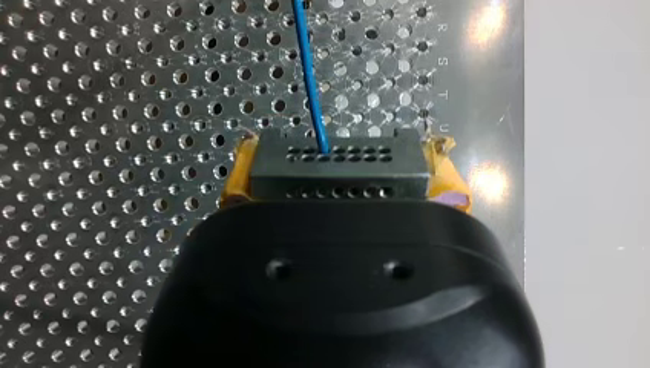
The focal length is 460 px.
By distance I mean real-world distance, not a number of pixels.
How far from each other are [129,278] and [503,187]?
0.249m

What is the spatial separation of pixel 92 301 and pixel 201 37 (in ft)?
0.611

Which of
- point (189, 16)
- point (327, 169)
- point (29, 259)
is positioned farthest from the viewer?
point (29, 259)

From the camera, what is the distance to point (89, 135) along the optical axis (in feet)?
0.962

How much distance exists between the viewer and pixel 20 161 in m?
0.296

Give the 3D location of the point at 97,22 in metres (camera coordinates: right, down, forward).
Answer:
(-0.140, -0.103, 0.285)

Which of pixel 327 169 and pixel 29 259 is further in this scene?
pixel 29 259

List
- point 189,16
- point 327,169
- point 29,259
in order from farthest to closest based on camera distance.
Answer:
point 29,259 → point 189,16 → point 327,169

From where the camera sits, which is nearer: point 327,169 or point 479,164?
point 327,169

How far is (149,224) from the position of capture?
0.299 meters

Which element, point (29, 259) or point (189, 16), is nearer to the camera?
point (189, 16)

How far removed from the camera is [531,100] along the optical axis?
0.947ft

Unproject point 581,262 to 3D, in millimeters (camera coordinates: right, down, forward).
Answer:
(169, 49, 303)

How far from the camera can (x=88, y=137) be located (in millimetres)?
293

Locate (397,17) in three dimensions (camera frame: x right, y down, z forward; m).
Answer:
(0.045, -0.104, 0.280)

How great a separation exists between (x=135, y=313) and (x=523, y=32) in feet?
0.998

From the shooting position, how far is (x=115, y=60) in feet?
0.943

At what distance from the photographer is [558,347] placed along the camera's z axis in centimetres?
31.3

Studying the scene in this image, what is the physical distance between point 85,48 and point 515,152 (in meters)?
0.276

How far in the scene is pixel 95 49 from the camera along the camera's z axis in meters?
0.287

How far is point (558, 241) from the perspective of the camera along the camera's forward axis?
30.2cm

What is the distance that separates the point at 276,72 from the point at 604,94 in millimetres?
206
